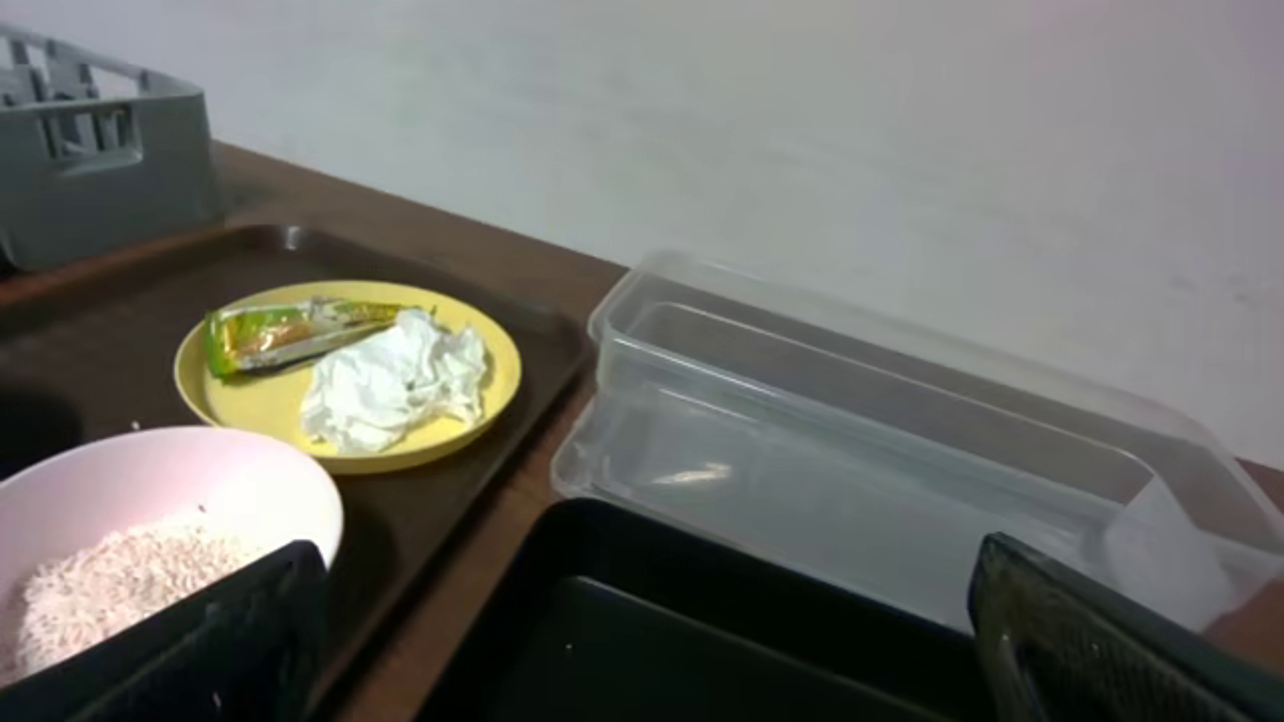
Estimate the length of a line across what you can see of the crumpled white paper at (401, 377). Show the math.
True size ≈ 10.0 cm
Edge pixels: (306, 401), (484, 358)
Apparent size = sqrt((484 - 306)^2 + (401 - 358)^2) = 183 px
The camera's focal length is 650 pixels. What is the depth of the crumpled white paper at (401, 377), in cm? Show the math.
Depth = focal length * true size / apparent size = 650 * 10.0 / 183 = 35.5 cm
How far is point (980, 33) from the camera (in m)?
0.471
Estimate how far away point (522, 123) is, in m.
0.593
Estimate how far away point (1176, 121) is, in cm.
46.2
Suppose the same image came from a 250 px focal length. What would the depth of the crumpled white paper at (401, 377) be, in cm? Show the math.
Depth = focal length * true size / apparent size = 250 * 10.0 / 183 = 13.7 cm
